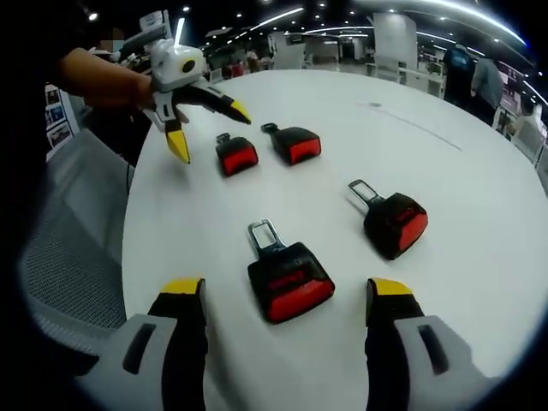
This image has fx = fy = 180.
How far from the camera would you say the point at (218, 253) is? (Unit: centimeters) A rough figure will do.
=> 16 centimeters
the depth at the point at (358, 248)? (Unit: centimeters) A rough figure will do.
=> 15 centimeters
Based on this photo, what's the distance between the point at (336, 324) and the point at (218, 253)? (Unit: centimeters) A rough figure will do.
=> 12 centimeters
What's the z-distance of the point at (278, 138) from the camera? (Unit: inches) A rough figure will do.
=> 10 inches
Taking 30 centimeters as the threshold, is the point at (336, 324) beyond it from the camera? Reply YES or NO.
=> NO
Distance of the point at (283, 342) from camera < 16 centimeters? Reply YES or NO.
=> YES
